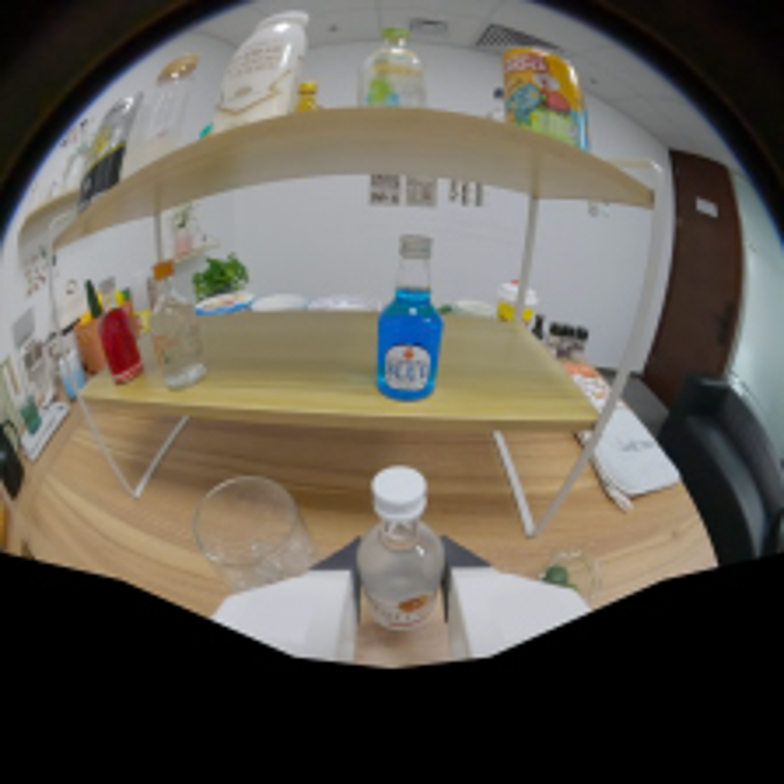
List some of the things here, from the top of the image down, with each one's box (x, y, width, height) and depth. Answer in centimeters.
1. blue liquid bottle: [378, 234, 66, 168]; 16.8 cm
2. green potted plant: [192, 252, 56, 49]; 118.2 cm
3. clear glass bottle: [150, 259, 56, 129]; 16.8 cm
4. clear glass bottle: [357, 466, 87, 164]; 9.6 cm
5. clear drinking glass: [192, 476, 123, 116]; 18.7 cm
6. clear drinking glass: [539, 550, 63, 56]; 20.2 cm

